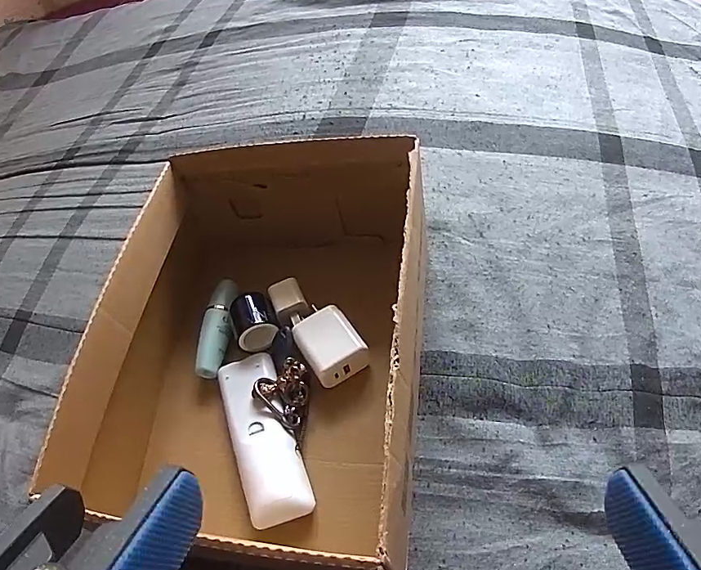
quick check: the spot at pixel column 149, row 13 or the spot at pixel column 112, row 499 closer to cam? the spot at pixel column 112, row 499
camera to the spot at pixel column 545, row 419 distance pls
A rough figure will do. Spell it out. thirty-three centimetres
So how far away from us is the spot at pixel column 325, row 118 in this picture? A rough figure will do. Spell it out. fifty-nine centimetres
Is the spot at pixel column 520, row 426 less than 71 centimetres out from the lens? yes
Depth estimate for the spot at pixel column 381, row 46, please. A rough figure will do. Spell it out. sixty-eight centimetres
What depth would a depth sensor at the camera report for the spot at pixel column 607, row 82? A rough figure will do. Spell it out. fifty-seven centimetres
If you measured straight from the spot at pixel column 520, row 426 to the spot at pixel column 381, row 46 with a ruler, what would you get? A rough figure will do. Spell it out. fifty-eight centimetres
